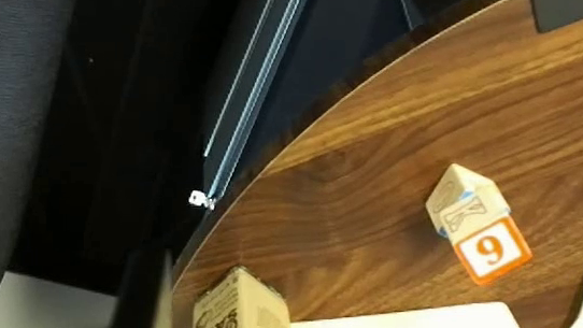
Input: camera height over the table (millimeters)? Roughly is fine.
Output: The camera is at 388 mm.
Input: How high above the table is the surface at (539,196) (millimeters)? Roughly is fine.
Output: Its height is 0 mm.
